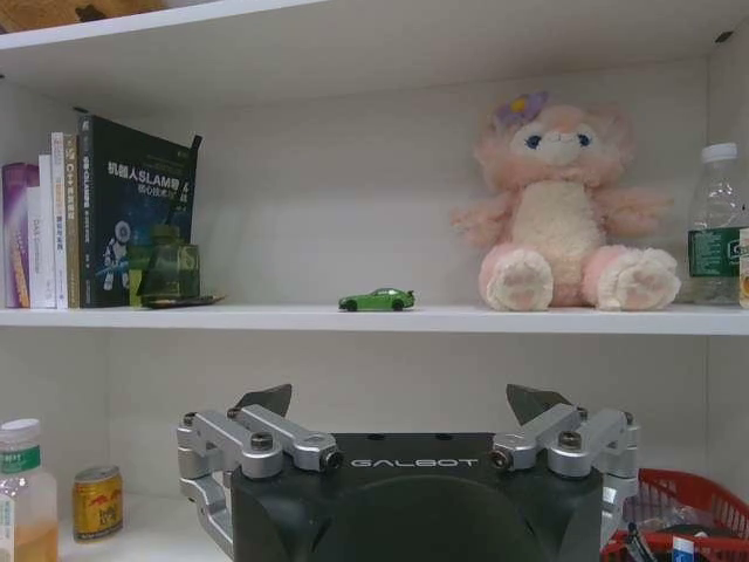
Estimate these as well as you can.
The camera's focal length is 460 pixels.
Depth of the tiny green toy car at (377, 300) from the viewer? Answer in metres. approximately 0.487 metres
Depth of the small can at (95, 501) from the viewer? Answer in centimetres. approximately 66.8 centimetres
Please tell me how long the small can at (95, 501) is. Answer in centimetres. approximately 9.7 centimetres
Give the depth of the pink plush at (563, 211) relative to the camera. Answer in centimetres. approximately 52.4 centimetres
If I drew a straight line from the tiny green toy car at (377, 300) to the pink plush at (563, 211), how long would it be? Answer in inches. approximately 9.4 inches
